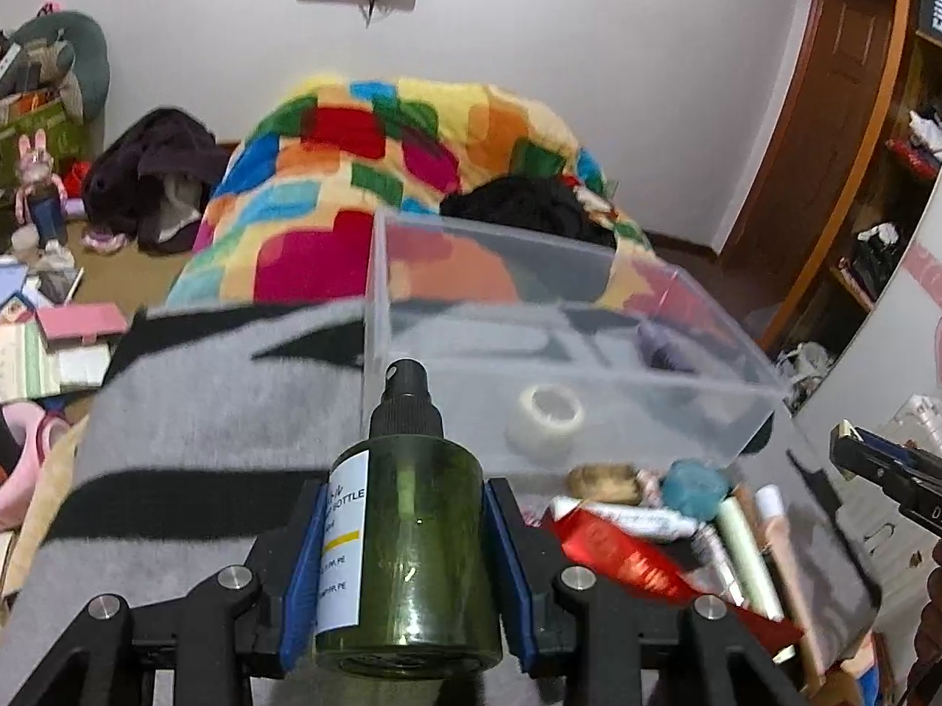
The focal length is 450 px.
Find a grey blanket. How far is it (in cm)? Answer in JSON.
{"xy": [222, 409], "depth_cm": 22.5}
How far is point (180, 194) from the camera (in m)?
0.782
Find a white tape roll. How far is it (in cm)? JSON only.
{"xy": [545, 422], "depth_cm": 20.4}
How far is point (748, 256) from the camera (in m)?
1.857
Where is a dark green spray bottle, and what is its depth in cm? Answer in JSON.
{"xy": [406, 605], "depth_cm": 7.9}
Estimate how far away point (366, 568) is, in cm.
8.6
